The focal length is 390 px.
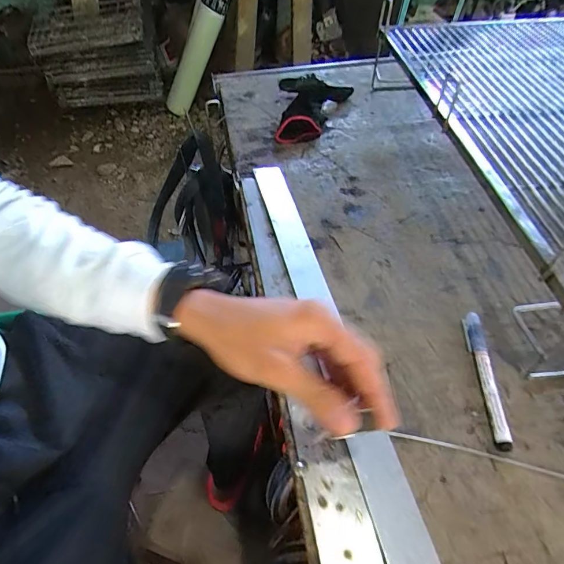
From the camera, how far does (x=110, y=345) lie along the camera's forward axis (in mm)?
470

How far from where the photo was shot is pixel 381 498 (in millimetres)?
303

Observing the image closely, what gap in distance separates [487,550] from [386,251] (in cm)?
31.4

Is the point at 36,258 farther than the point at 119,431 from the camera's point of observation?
No

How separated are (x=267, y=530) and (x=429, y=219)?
2.555ft

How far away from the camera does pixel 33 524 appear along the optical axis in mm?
325

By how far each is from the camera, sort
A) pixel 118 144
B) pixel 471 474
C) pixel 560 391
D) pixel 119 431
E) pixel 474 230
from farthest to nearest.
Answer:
pixel 118 144
pixel 474 230
pixel 119 431
pixel 560 391
pixel 471 474

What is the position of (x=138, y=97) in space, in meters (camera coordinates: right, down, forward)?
(-0.811, -1.037, 2.235)

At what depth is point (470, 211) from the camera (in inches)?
21.44

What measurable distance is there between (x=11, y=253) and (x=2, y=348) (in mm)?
163

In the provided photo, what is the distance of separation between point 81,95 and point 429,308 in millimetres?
2446

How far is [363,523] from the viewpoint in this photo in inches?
11.60

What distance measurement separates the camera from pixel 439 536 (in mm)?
292

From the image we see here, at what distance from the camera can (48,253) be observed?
0.305 metres

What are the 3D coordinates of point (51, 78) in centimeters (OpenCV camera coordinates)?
(-130.8, -114.6, 222.1)

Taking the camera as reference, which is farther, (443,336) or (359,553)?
(443,336)

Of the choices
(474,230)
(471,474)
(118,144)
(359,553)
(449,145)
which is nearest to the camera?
(359,553)

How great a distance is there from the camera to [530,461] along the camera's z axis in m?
0.330

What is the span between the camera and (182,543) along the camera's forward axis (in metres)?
0.871

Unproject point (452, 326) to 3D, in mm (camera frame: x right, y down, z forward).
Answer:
(178, 48, 415)

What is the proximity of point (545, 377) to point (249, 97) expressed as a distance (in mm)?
643

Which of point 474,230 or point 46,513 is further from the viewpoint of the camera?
point 474,230

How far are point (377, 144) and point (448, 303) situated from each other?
0.318 metres
